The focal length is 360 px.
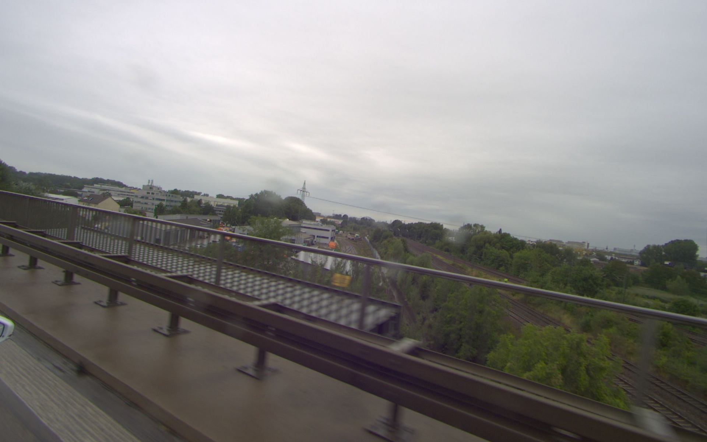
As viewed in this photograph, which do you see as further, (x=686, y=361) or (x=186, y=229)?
(x=686, y=361)

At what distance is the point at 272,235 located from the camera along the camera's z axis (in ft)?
128

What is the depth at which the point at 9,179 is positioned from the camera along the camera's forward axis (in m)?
76.1

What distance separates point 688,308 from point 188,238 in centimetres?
9411

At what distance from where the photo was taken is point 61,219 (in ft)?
25.0

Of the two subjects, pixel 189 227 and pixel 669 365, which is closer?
pixel 189 227

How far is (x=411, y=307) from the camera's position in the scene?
7706cm

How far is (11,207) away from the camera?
9.09 meters

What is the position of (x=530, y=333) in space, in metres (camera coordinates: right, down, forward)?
(13.81, 7.80, 28.70)

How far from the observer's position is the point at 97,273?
4.19m

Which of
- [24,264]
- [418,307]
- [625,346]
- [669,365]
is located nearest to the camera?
[24,264]

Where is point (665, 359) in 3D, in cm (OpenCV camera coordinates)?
(3440, 1372, 4024)

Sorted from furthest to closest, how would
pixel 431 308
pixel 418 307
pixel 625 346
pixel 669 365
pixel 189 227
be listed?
pixel 431 308 > pixel 418 307 > pixel 625 346 > pixel 669 365 > pixel 189 227

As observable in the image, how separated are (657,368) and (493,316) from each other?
17.5 meters

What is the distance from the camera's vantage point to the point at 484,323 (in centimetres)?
4446

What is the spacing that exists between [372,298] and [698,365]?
37.8 metres

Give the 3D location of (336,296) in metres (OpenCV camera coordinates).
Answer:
(-1.21, 4.17, 23.99)

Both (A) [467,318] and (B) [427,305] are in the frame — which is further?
(B) [427,305]

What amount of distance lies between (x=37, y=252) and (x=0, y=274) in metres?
1.13

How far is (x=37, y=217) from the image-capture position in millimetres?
8199

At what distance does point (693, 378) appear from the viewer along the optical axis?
36.6 metres

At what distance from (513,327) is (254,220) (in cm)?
3733

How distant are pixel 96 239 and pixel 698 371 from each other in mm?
52331
